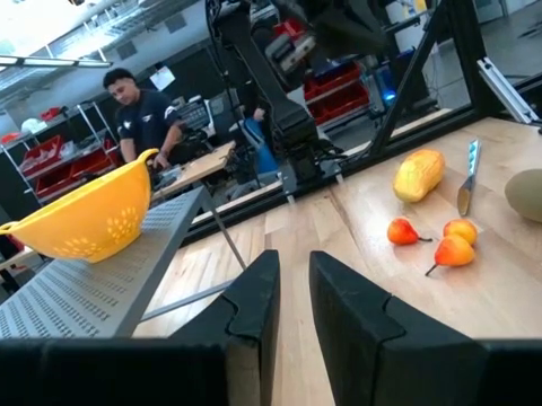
What's the depth of point 330,353 in this frame? Use meters. Number only.
=> 0.09
Give the 3D distance separating point 207,107 and point 262,61. Use meters. Number only.
=> 4.14
camera to point 340,72 distance pls
Use meters. Number only.
=> 4.47
Can you tell how far point 182,296 is from the camera? Use meters. Number only.
=> 0.59
Of point 207,107 and point 260,100, which one is farther from the camera?
=> point 207,107
Estimate the distance that separates point 260,100 and point 340,72. Use meters. Number only.
=> 4.06
